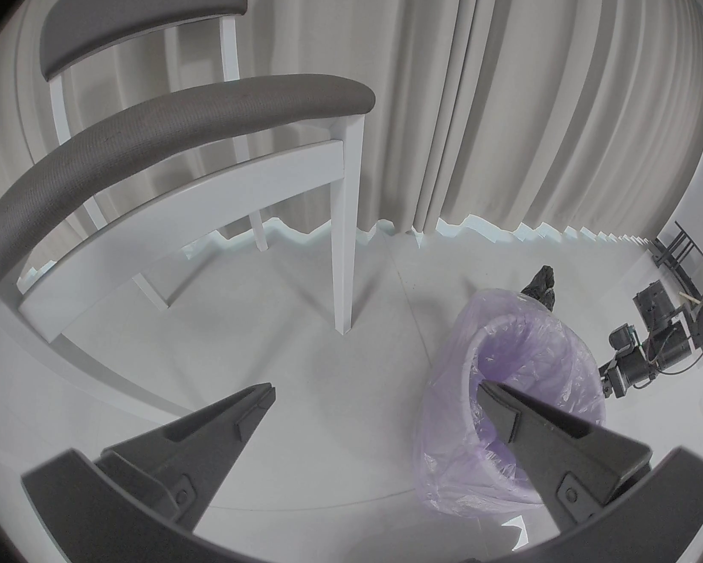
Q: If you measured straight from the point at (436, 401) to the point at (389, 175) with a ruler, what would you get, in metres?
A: 0.612
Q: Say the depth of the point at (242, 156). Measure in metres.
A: 0.437
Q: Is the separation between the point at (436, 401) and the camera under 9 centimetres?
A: No
